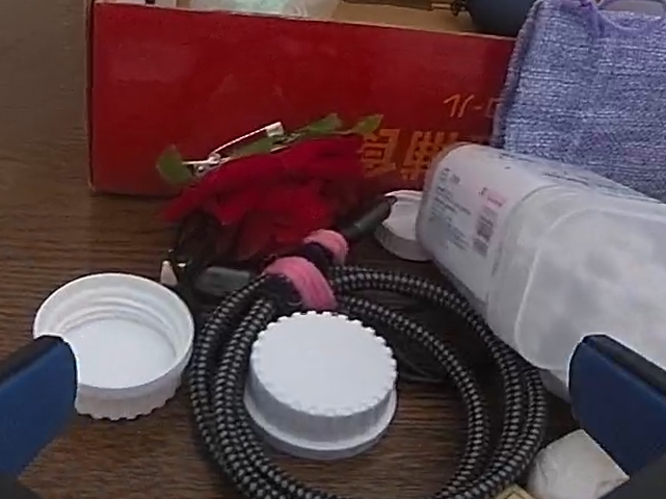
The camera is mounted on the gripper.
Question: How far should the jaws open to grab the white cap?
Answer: roughly 1.5 in

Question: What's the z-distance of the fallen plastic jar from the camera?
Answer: roughly 7.0 in

